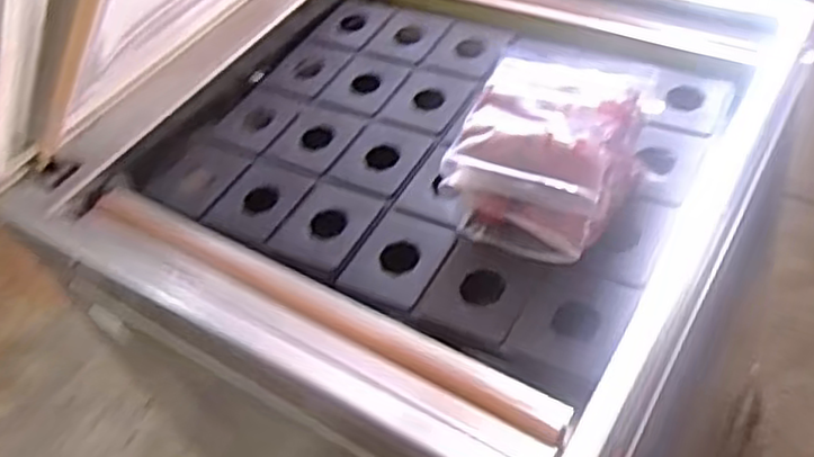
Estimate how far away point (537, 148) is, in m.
0.63
